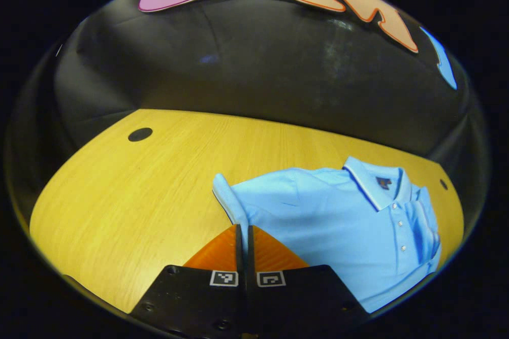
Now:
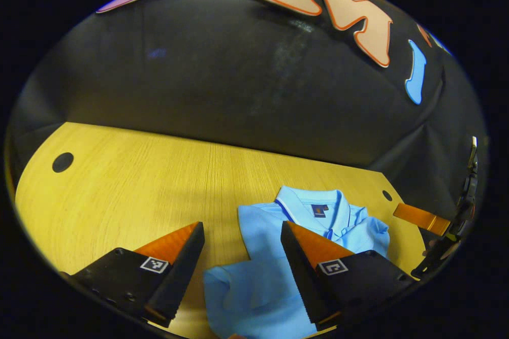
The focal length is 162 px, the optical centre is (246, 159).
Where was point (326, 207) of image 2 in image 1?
[389, 181]
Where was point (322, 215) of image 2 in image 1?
[386, 188]
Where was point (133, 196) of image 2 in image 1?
[211, 158]
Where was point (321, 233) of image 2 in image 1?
[387, 203]
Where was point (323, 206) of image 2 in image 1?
[387, 180]
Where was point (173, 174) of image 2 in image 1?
[250, 144]
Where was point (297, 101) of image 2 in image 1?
[353, 84]
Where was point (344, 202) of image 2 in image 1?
[405, 179]
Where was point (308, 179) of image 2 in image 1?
[371, 158]
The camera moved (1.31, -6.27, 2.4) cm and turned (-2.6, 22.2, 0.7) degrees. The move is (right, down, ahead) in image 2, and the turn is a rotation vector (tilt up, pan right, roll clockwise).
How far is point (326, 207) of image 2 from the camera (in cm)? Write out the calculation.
Same point in image 1: (389, 181)
Lens distortion: too large to triangulate
Depth ≈ 24.3 cm
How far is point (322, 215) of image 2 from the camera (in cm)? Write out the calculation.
Same point in image 1: (386, 188)
Lens distortion: too large to triangulate
Depth ≈ 22.8 cm
